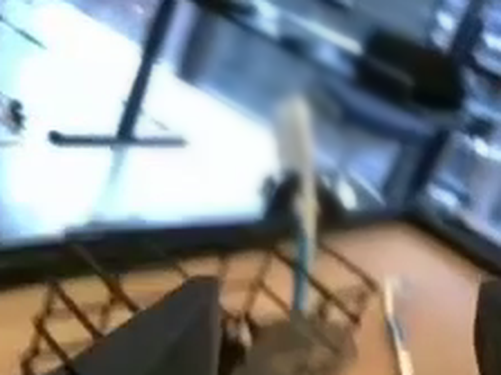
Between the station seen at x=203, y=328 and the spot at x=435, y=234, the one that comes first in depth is the station seen at x=203, y=328.
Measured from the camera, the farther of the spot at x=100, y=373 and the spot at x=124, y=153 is the spot at x=124, y=153.
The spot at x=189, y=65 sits 4.40 m from the camera.
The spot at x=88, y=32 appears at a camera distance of 4.72 m.
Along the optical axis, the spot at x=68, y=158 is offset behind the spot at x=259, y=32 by 0.54 m.
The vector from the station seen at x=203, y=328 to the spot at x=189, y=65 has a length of 4.39 m.
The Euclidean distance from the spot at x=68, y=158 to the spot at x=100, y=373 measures 2.95 m.
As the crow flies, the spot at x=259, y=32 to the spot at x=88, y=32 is 2.61 m.
